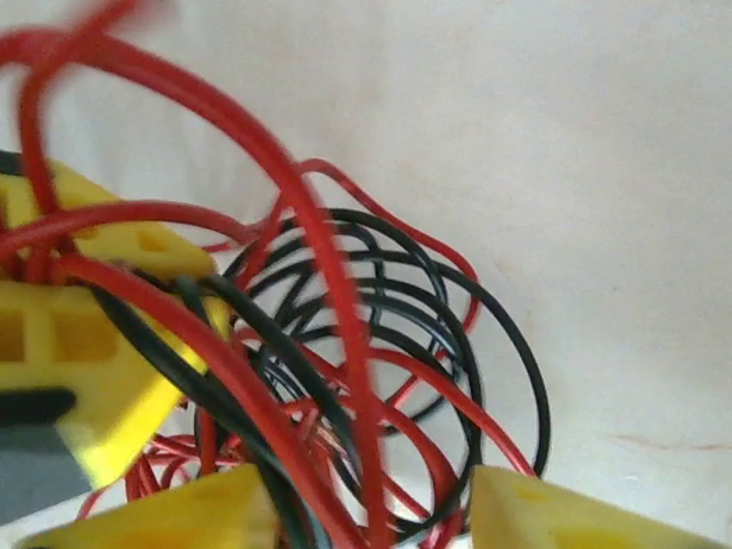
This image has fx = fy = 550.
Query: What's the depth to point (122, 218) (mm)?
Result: Approx. 88 mm
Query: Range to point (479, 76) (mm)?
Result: Approx. 182 mm
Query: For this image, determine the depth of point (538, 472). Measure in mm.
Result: Approx. 165 mm
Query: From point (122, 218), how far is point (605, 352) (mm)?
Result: Approx. 140 mm
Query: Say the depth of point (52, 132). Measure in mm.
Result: Approx. 246 mm
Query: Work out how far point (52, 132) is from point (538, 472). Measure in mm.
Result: Approx. 243 mm
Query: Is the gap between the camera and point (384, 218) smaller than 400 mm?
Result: Yep
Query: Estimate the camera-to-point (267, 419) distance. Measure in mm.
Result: Approx. 73 mm
